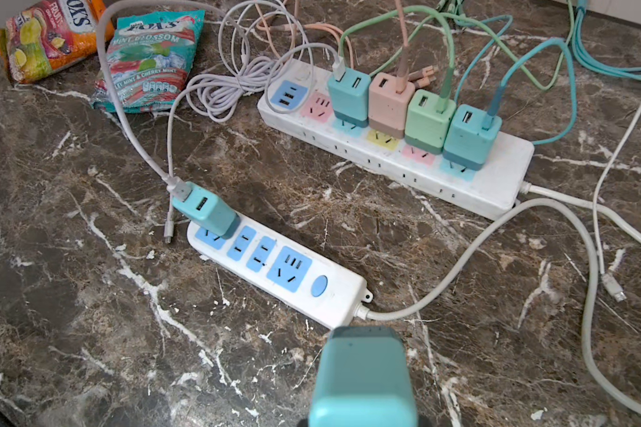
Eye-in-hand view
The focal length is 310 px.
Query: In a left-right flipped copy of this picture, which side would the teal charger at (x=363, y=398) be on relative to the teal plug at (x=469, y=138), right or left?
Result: right
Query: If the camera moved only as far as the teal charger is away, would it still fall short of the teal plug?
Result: yes
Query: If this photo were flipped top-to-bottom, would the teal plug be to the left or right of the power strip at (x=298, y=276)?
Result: right
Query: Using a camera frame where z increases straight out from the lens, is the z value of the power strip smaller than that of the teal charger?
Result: no
